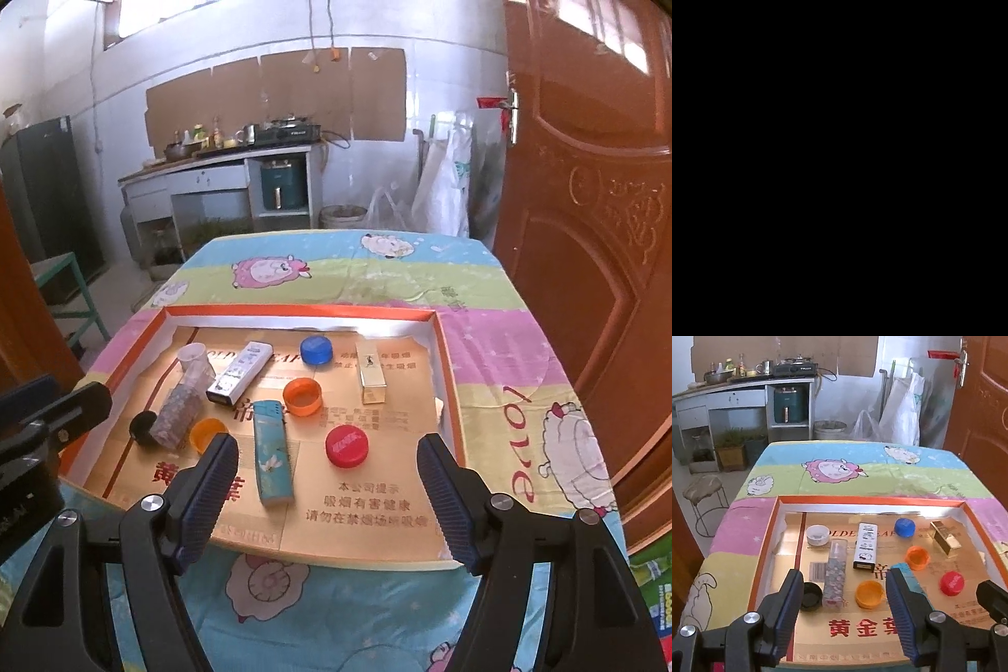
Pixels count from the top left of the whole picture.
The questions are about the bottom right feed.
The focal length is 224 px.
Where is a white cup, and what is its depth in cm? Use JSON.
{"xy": [817, 534], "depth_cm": 28.2}
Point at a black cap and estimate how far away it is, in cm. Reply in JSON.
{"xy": [811, 596], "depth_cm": 21.3}
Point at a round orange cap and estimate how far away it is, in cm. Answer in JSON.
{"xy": [869, 593], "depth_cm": 22.2}
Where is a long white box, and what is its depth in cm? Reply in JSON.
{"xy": [866, 547], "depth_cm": 26.5}
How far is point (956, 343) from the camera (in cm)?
148.8
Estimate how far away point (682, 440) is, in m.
1.47
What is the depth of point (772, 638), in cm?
6.9
